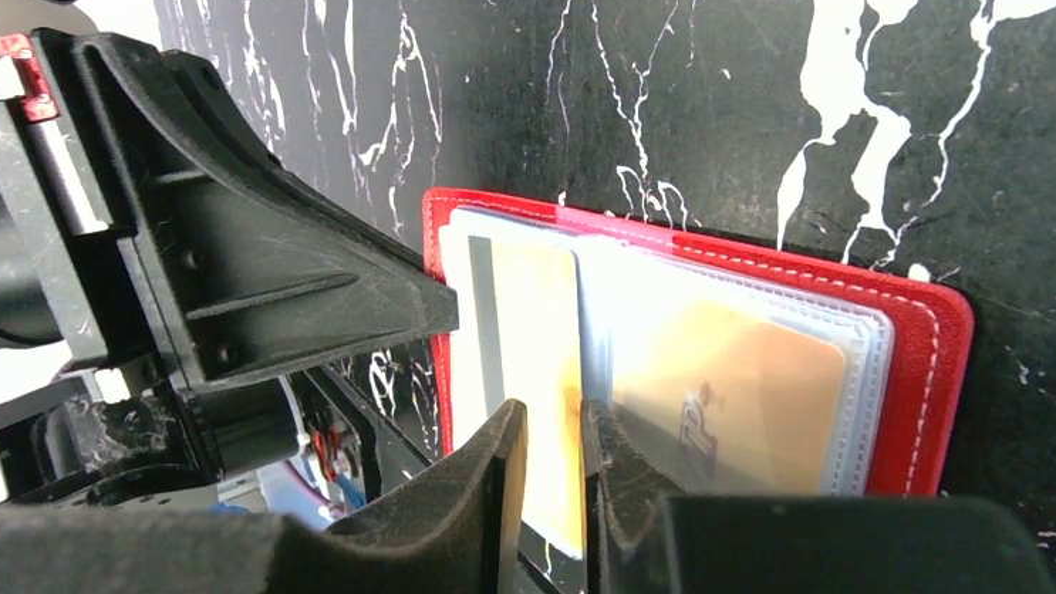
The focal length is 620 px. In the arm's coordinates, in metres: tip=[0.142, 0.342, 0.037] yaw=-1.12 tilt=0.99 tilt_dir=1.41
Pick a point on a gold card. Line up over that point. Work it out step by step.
Gold card: at (729, 382)
Spot straight below the gripper: (618, 387)
Gap right in the image ≈ 0.040 m
Gap up in the image ≈ 0.018 m
Image right, in the arm's axes = (cos(yaw), sin(yaw)) = (cos(-1.12), sin(-1.12)) = (0.436, -0.900)
Image up, in the arm's axes = (-sin(yaw), cos(yaw)) = (0.900, 0.436)
Move = gap right × image right + gap up × image up = 0.040 × (0.436, -0.900) + 0.018 × (0.900, 0.436) = (0.034, -0.028) m
Target = tip + move = (0.142, 0.342) + (0.034, -0.028) = (0.176, 0.314) m
Distance to move = √(0.034² + (-0.028)²) = 0.044 m
Lined up already (within 0.02 m)? 0.044 ≥ 0.02, so no
